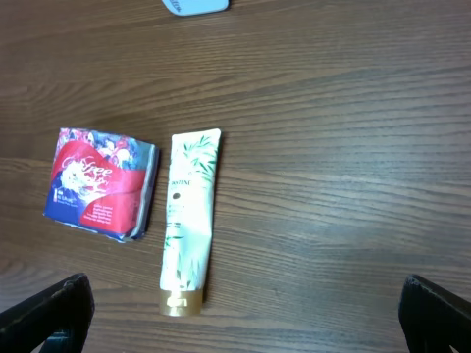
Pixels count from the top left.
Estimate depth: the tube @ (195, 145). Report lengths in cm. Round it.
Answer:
38 centimeters.
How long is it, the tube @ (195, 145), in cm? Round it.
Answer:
around 21 centimeters
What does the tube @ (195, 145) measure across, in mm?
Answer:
Around 51 millimeters across.
